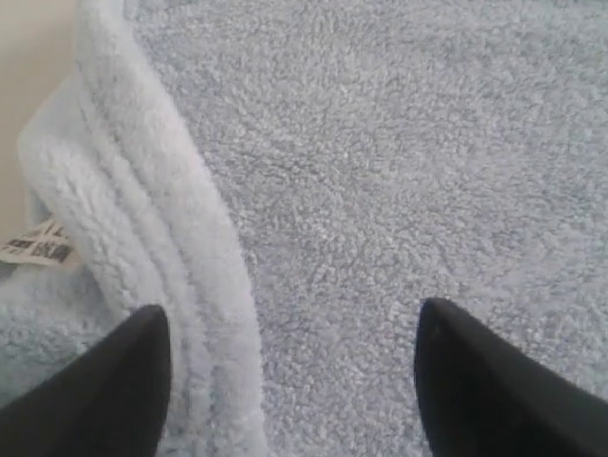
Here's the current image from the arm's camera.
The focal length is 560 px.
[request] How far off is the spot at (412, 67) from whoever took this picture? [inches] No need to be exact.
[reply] 8
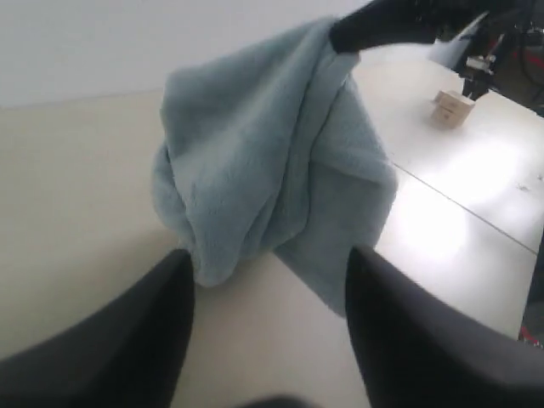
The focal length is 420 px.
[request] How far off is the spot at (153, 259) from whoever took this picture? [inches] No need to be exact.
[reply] 17
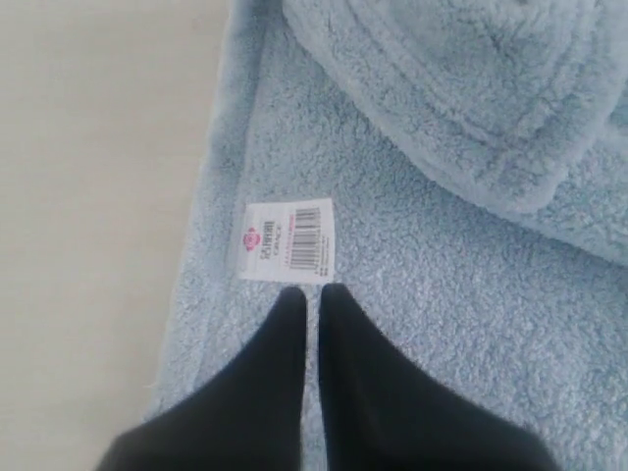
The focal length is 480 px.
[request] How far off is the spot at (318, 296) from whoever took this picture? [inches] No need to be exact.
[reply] 5
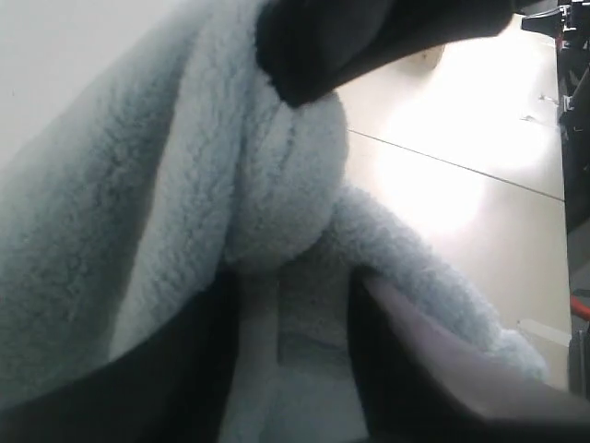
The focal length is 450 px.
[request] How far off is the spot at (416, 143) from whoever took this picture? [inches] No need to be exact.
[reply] 30
